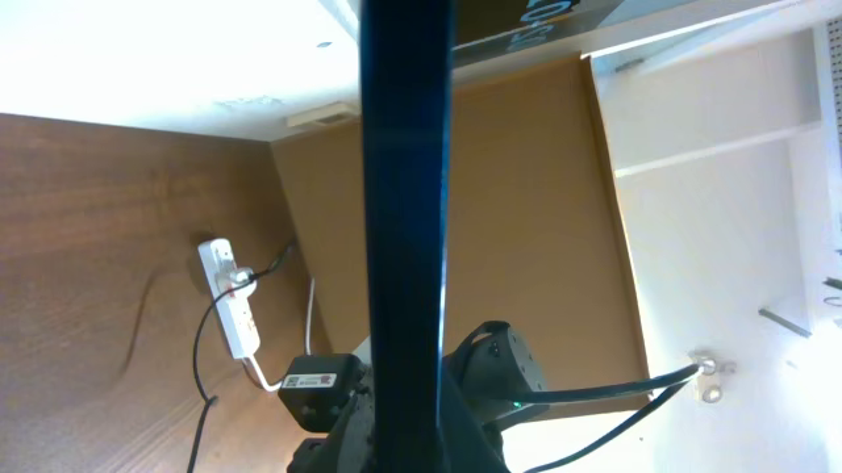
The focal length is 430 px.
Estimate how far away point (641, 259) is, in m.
2.539
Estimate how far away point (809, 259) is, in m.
2.381
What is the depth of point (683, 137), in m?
2.070
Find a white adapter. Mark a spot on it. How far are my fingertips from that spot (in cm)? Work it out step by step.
Where the fingertips would meet: at (417, 388), depth ≈ 9.5 cm
White adapter: at (226, 276), depth ≈ 71.6 cm
Ahead = object depth - fingertip depth = 71.6 - 9.5 = 62.1 cm
Right of the fingertips ≈ -32.6 cm
Down from the fingertips ≈ 3.2 cm
Distance = √(ahead² + right² + down²) = √(62.1² + (-32.6)² + 3.2²) = 70.2 cm
